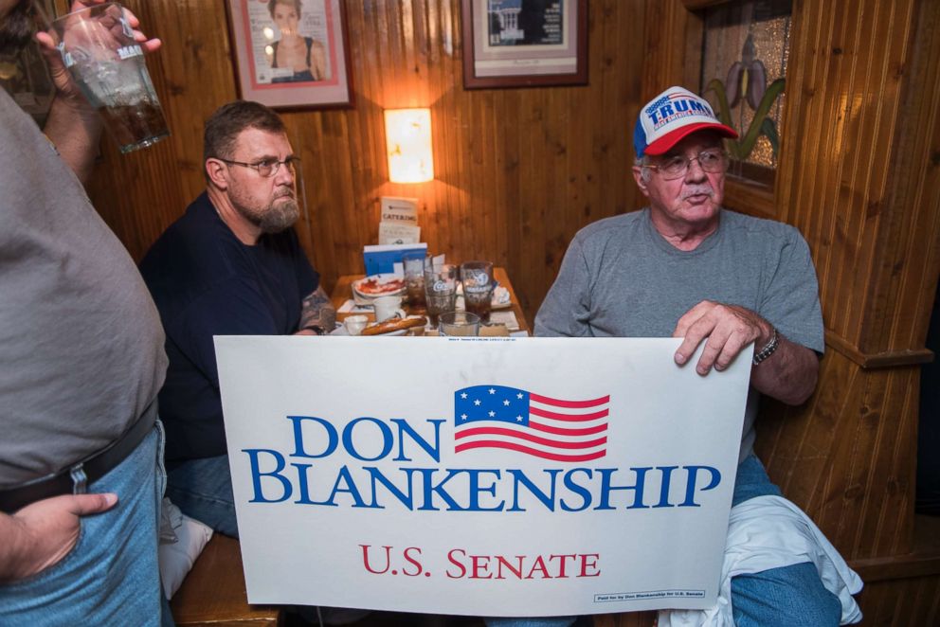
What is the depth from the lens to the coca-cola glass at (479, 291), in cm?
219.1
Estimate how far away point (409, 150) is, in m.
2.969
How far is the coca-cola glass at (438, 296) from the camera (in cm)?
217.0
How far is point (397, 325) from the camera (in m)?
2.062
